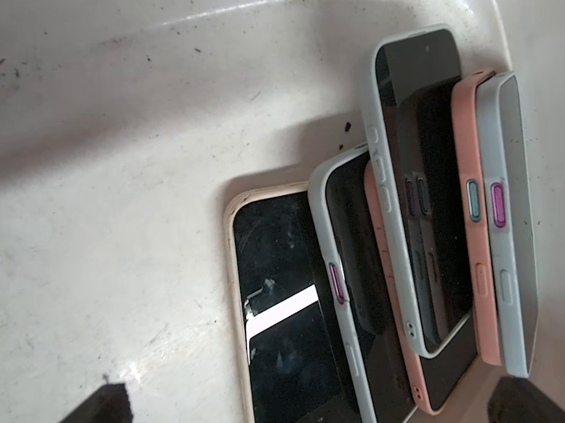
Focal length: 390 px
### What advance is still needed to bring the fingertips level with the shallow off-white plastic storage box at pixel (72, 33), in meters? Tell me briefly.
Roughly 0.093 m ahead of the tips.

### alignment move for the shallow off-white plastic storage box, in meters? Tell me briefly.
Translate 0.092 m left and 0.069 m up.

